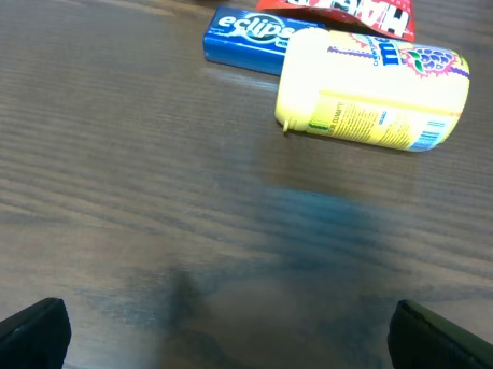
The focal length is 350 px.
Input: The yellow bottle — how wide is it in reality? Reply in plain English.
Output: The physical width of the yellow bottle comes out to 2.1 in.
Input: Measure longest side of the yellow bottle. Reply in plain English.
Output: Lengthwise, the yellow bottle comes in at around 3.6 in.
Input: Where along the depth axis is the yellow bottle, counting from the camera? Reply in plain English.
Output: Along the camera's viewing axis, the yellow bottle is 6.8 in out.
